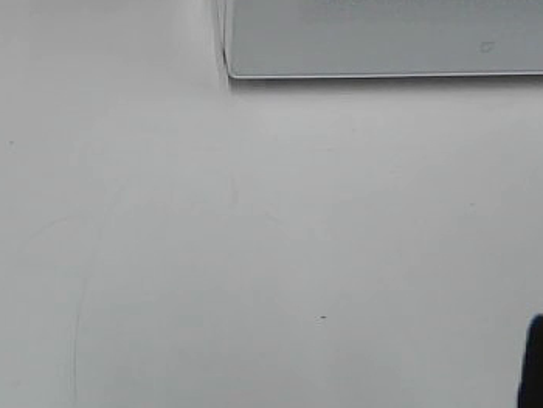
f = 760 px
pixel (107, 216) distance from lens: 44 cm
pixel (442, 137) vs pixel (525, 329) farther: pixel (442, 137)
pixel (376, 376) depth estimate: 39 cm
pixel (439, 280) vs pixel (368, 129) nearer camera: pixel (439, 280)
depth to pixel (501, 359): 40 cm
